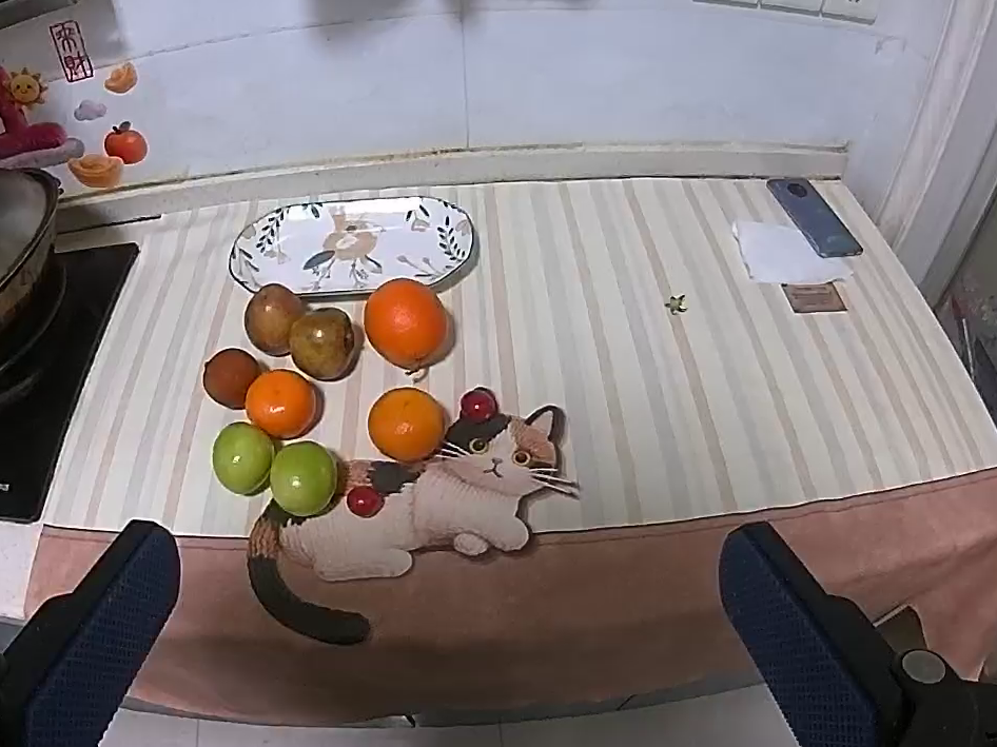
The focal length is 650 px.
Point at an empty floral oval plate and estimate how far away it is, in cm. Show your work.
Position in the image: (442, 241)
Edge pixels: (228, 256), (478, 245)
Apparent size = sqrt((478 - 228)^2 + (256 - 245)^2) = 250 px
Physical size: about 28.6 cm
Depth = focal length * physical size / apparent size = 650 * 28.6 / 250 = 74.4 cm
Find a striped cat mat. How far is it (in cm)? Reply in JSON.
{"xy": [718, 361], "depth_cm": 61.1}
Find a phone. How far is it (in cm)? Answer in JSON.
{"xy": [815, 233], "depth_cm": 72.6}
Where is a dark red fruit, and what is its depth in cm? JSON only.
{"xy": [230, 375], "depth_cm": 58.3}
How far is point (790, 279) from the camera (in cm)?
68.1
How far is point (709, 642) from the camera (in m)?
0.486
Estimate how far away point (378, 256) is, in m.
0.728
